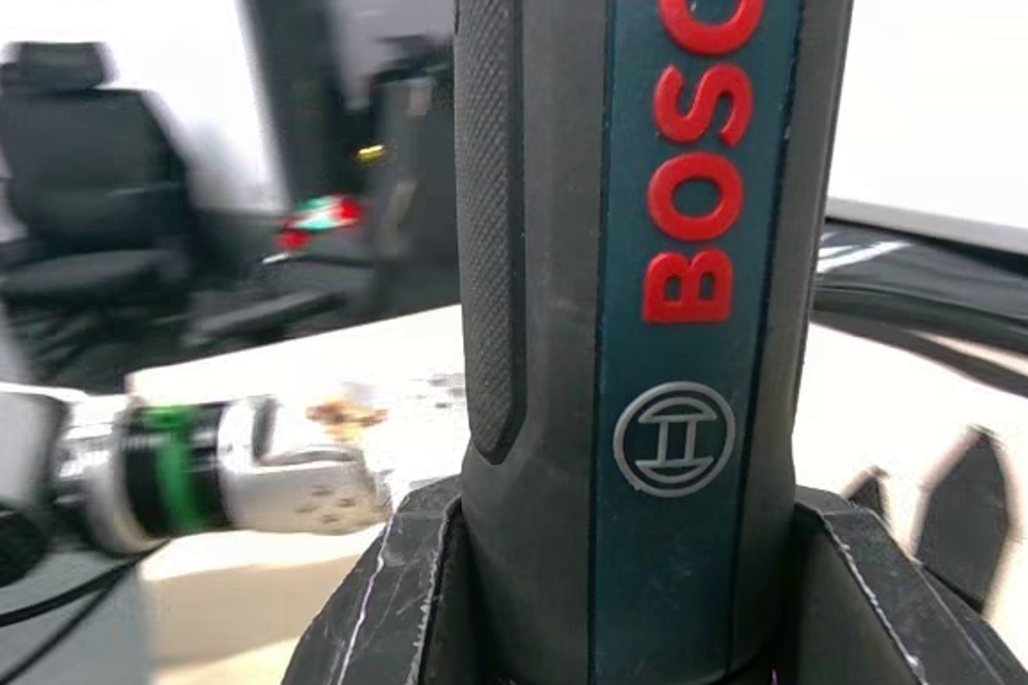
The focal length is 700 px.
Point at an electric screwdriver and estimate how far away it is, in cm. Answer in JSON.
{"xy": [645, 137], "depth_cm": 5.7}
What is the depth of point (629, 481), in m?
0.064
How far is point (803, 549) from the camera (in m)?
0.078
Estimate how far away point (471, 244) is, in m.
0.065
